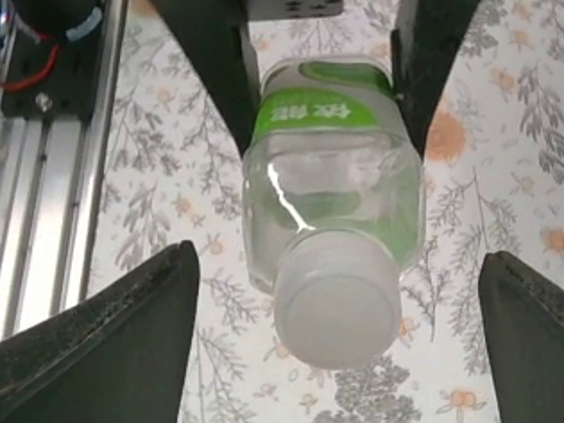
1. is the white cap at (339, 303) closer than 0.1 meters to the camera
no
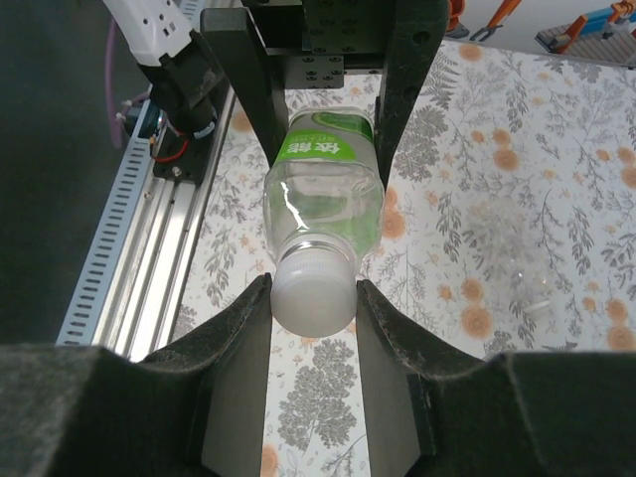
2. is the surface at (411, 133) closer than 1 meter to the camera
yes
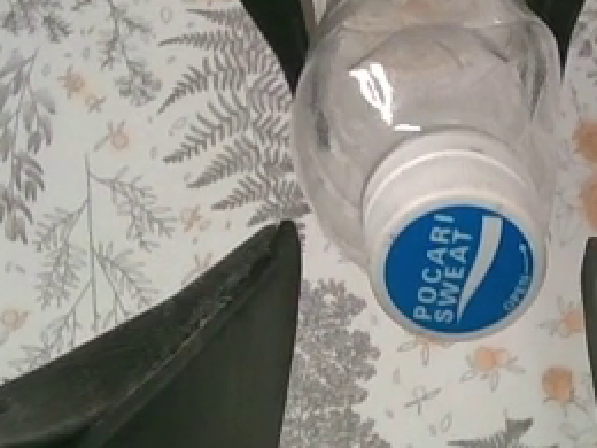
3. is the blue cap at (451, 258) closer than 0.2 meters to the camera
yes
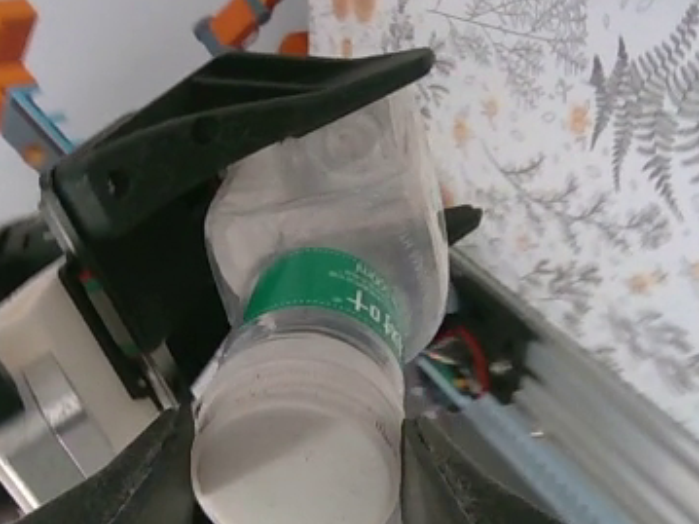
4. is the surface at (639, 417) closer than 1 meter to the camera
yes
